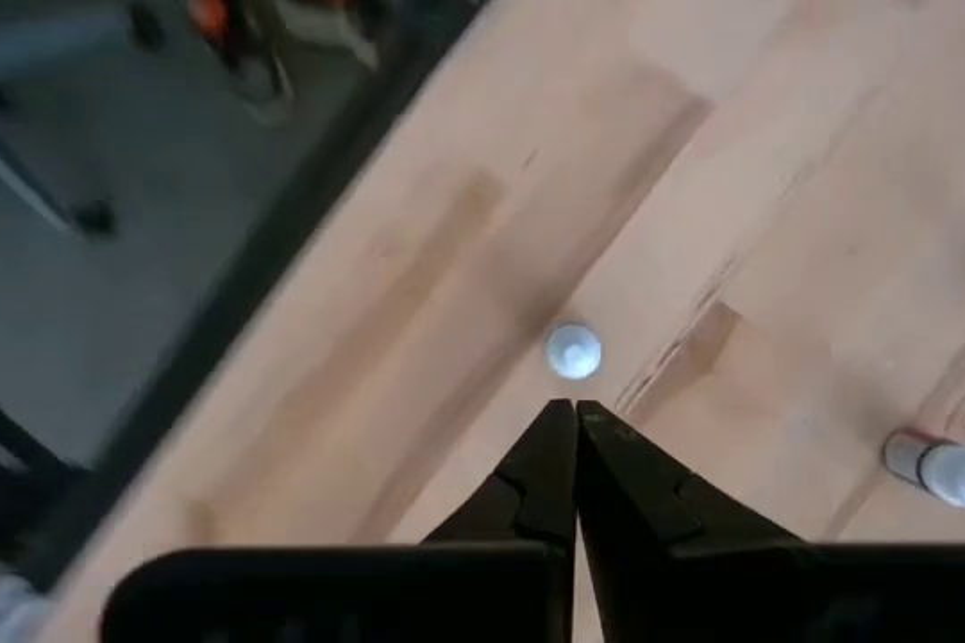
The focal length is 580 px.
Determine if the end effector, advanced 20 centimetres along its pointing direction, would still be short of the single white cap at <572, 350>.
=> nope
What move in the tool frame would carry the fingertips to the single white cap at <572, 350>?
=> 0.7 centimetres right, 2.1 centimetres down and 8.3 centimetres forward
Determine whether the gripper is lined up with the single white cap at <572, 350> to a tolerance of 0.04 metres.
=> yep
